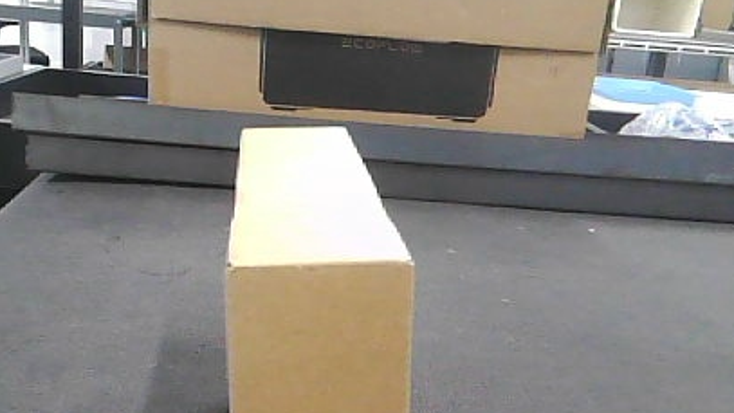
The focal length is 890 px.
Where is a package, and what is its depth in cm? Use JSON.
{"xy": [318, 323], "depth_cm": 25.2}
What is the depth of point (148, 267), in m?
0.703
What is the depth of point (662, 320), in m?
0.681
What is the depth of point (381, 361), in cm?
25.8
